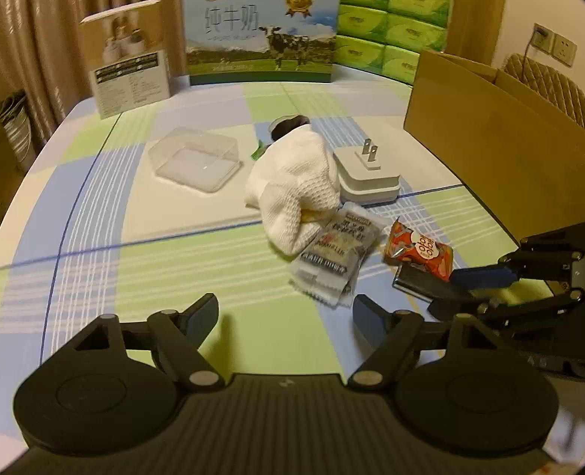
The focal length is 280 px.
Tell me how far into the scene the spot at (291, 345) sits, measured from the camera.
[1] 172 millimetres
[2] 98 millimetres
[1]
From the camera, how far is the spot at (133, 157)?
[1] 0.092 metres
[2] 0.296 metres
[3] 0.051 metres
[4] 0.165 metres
[2]
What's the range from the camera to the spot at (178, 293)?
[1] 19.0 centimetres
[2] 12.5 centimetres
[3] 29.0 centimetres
[1]
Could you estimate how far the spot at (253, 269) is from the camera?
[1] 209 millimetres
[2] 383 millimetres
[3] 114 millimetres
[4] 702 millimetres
[1]
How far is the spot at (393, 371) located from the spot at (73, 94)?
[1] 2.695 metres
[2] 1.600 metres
[2]
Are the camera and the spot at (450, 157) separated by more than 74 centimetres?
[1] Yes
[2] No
[2]
